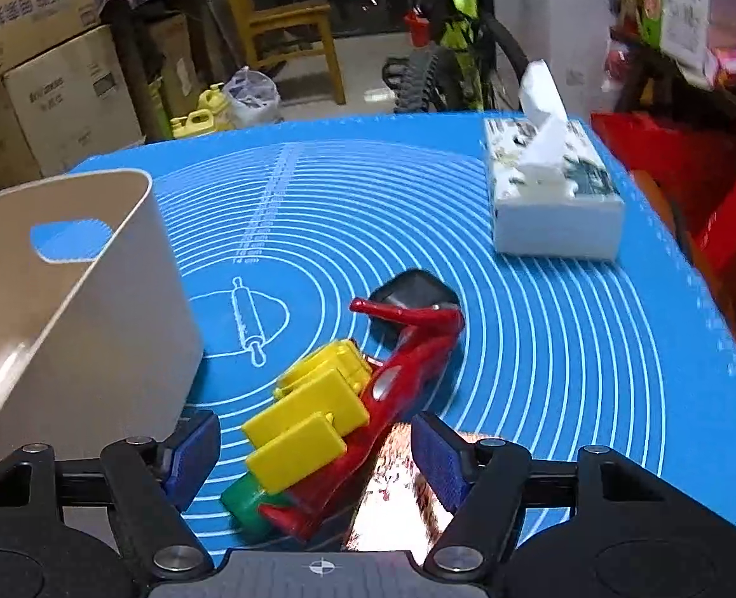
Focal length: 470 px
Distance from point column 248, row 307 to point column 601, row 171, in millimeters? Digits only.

257

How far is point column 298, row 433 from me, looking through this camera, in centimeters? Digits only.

13.2

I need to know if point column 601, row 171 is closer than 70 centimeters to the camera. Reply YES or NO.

YES

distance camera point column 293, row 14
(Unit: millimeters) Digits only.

1569

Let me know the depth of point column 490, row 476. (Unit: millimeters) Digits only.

82

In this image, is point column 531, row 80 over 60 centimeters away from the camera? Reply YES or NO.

NO

